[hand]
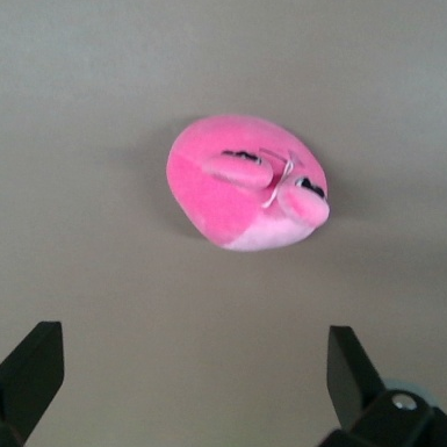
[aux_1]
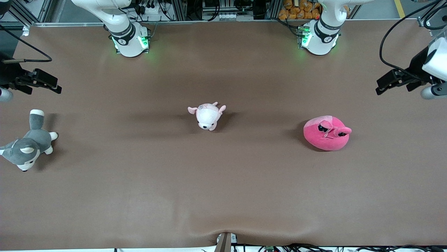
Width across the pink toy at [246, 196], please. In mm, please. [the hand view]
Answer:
169 millimetres.
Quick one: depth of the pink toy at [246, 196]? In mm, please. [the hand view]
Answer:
436 millimetres.
